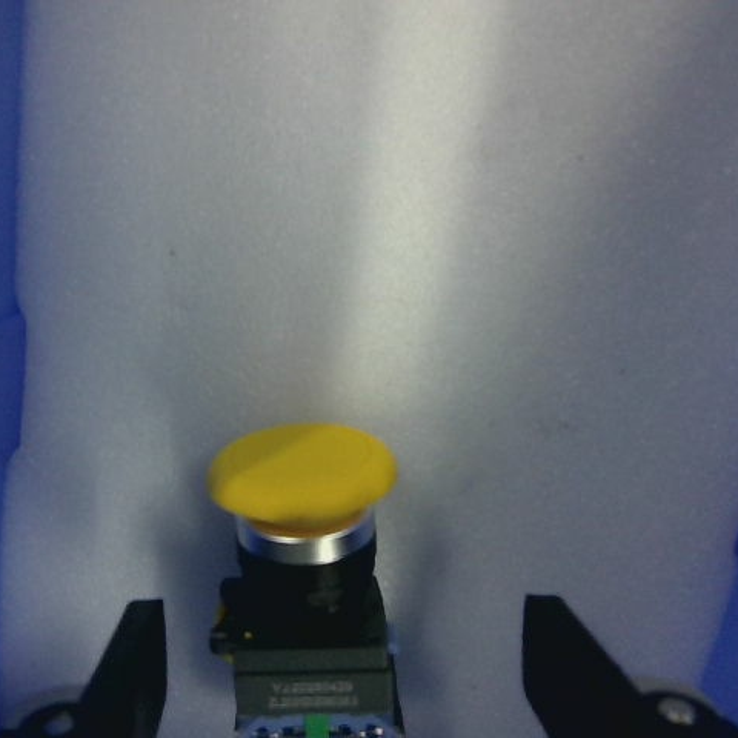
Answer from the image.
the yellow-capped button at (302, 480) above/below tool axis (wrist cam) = up by 37 millimeters
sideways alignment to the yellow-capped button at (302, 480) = left by 9 millimeters
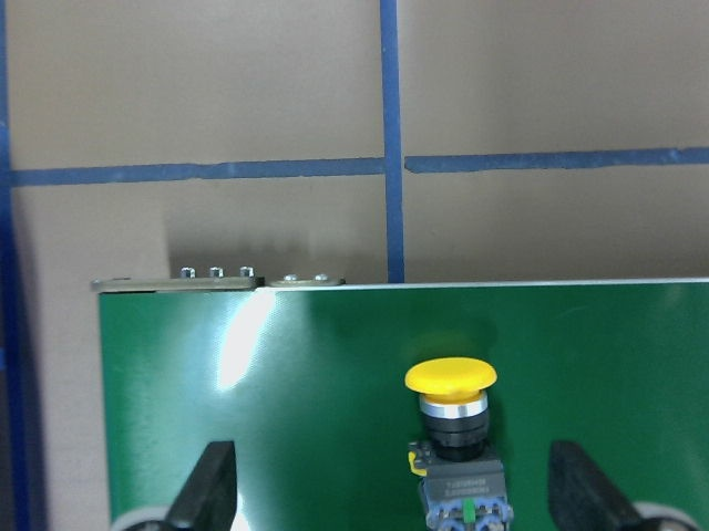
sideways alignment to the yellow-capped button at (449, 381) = right by 29 millimeters
